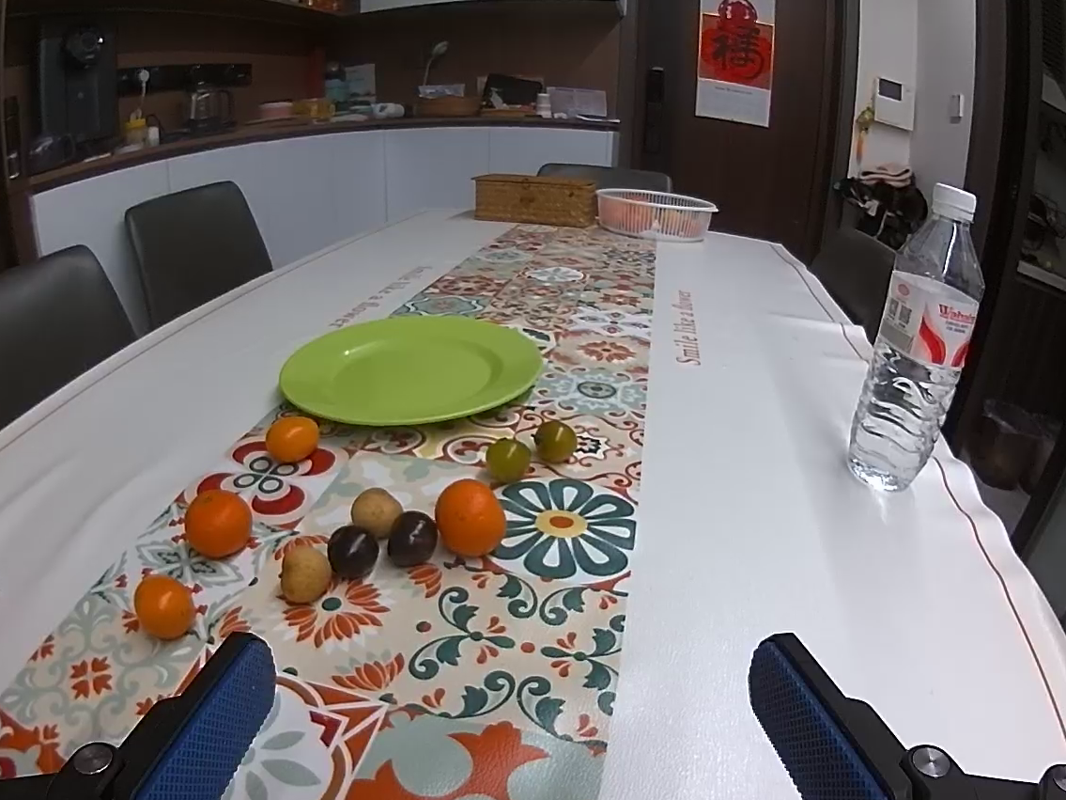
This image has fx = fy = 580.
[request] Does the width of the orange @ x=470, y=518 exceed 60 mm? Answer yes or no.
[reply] no
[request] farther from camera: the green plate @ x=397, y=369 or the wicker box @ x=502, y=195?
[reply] wicker box
